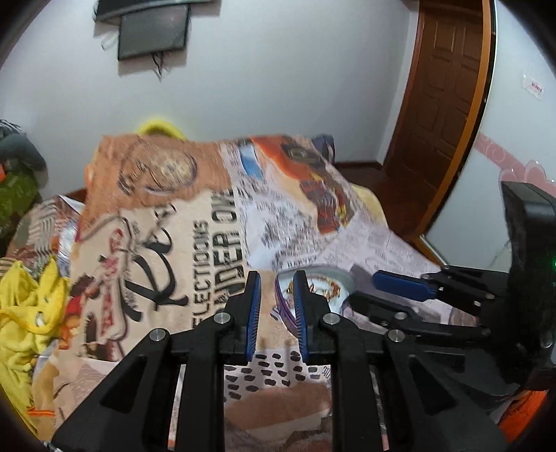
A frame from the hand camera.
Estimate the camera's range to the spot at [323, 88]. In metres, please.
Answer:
Its depth is about 1.326 metres.
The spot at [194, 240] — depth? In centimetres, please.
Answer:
Depth: 29.7 centimetres.
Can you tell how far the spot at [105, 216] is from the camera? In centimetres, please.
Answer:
Depth: 36.0 centimetres.
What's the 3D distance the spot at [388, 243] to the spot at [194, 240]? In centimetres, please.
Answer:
My estimate is 33.5 centimetres.
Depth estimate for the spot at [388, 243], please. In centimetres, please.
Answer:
Maybe 36.1 centimetres.
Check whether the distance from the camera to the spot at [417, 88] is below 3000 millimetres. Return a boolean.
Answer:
True
